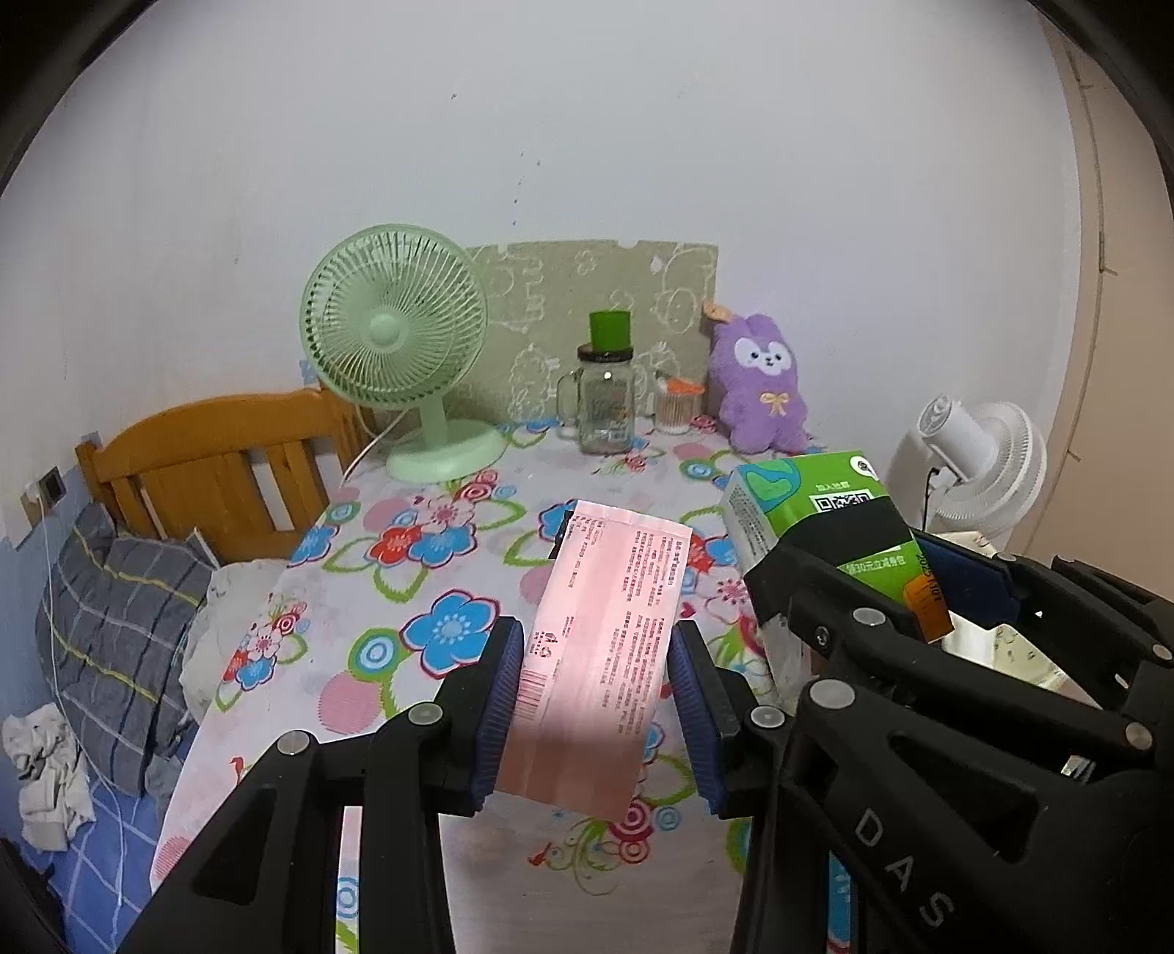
**Question:** Scanning the photo from top to bottom, do you reach the pink soft packet at 596,647 after the purple plush bunny?
**Answer:** Yes.

**Question:** Lit by the same flash from equal distance, which of the pink soft packet at 596,647 or the purple plush bunny would block less of the light?
**Answer:** The pink soft packet.

**Question:** Suppose another picture is butted against this photo's right edge. Is the wooden bed headboard at 205,459 nearer that shared border than the opposite edge?
**Answer:** No.

**Question:** Starting from the centre of the picture, which direction leads away from the wooden bed headboard at 205,459, right or left?
**Answer:** Right.

**Question:** If the only one of the purple plush bunny and the pink soft packet at 596,647 left unmoved is the one nearest the lens, is the purple plush bunny left unmoved?
**Answer:** No.

